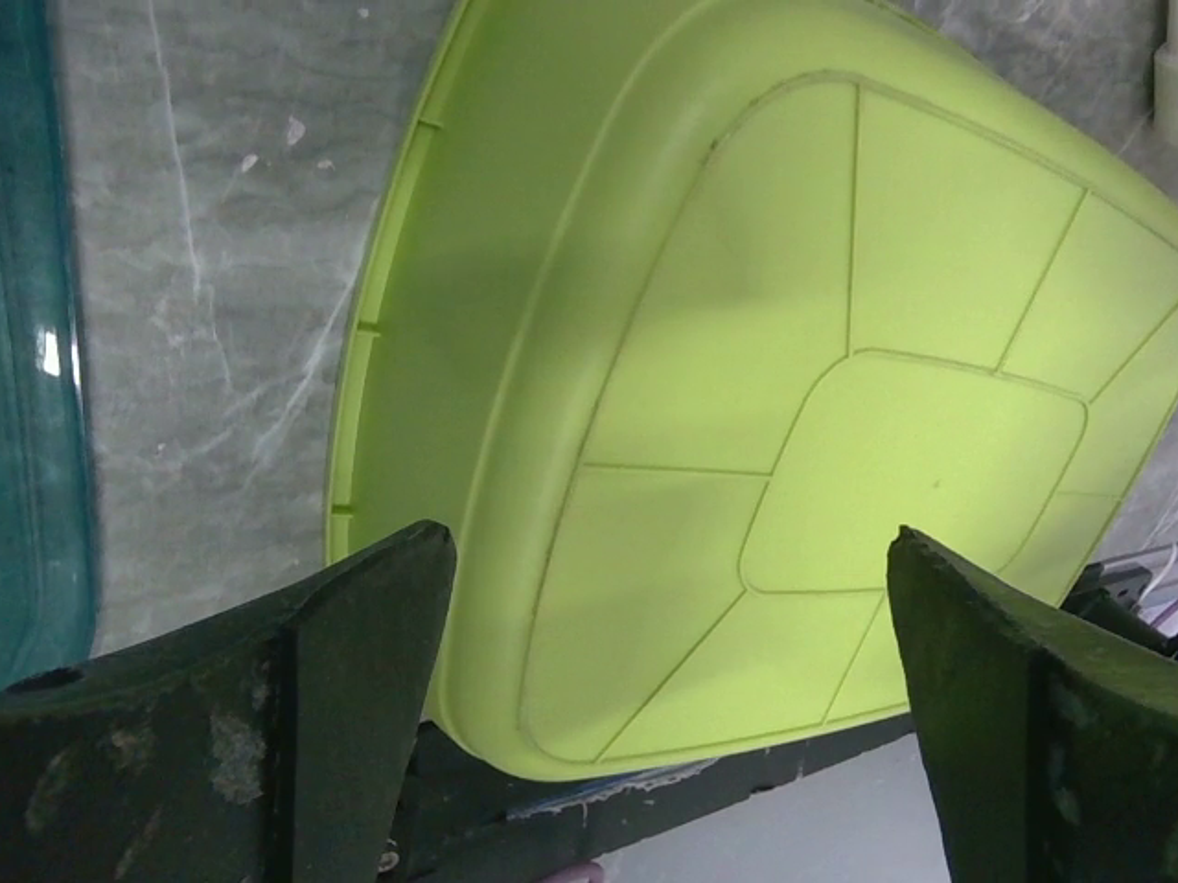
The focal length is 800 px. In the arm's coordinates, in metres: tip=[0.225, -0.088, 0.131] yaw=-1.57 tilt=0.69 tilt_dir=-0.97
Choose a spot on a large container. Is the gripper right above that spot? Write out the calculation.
Large container: pixel (785, 308)
Where the gripper would land: (562, 439)
Offset right in the picture ≈ 0.062 m
Offset up in the picture ≈ 0.020 m
Picture right, in the arm's axes = (cos(yaw), sin(yaw)) = (cos(-1.57), sin(-1.57)) = (0.001, -1.000)
Picture up, in the arm's axes = (-sin(yaw), cos(yaw)) = (1.000, 0.001)
Move = offset right * picture right + offset up * picture up = 0.062 * (0.001, -1.000) + 0.020 * (1.000, 0.001) = (0.020, -0.062) m
New position = tip + move = (0.225, -0.088) + (0.020, -0.062) = (0.245, -0.150) m
Distance to move = sqrt(0.020^2 + (-0.062)^2) = 0.065 m
Lined up (within 0.02 m)? 0.065 >= 0.02, so no
